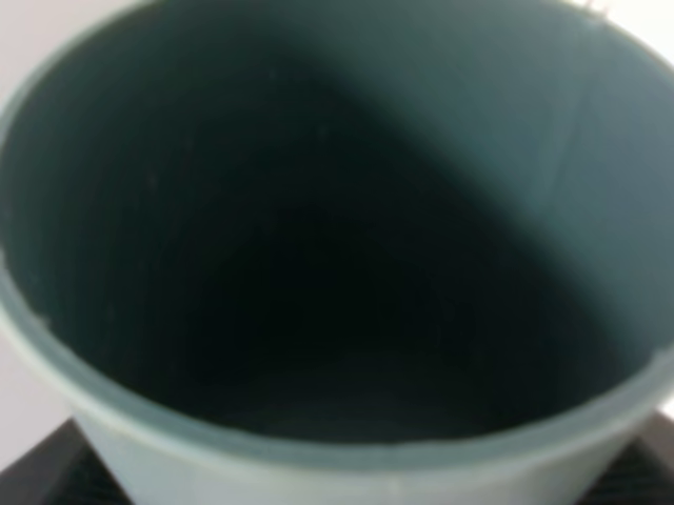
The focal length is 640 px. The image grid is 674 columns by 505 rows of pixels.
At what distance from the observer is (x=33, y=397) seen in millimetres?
261
